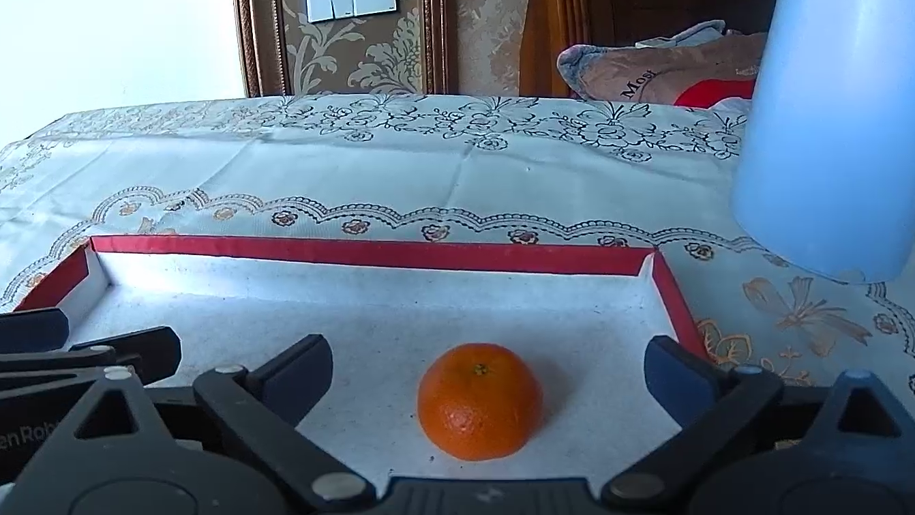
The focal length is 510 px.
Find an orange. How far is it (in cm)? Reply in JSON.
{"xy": [478, 401], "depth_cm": 15.7}
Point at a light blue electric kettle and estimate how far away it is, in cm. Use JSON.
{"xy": [858, 92], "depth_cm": 22.5}
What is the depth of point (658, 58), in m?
1.024
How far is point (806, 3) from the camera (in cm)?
23.5
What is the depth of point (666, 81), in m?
0.921
